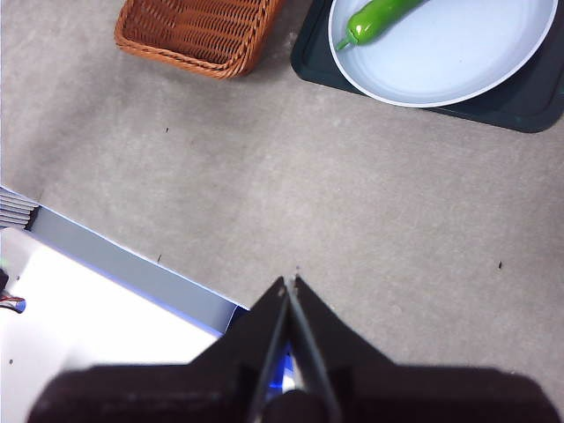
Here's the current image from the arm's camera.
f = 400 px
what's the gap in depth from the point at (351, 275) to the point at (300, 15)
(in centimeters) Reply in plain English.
Depth difference is 8.0 cm.

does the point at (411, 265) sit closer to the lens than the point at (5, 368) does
yes

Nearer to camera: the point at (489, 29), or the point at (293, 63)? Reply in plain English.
The closer one is the point at (489, 29).

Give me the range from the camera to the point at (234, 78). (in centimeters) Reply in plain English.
47.1 cm from the camera.

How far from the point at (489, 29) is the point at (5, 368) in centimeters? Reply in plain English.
Looks like 67.7 cm.

